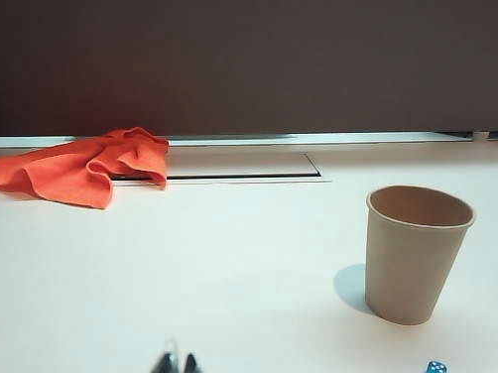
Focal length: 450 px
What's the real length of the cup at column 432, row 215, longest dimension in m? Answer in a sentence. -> The longest measurement of the cup at column 432, row 215 is around 0.108 metres.
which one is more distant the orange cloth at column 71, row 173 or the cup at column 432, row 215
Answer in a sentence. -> Seen from the camera, of the orange cloth at column 71, row 173 and the cup at column 432, row 215 the further one is the orange cloth.
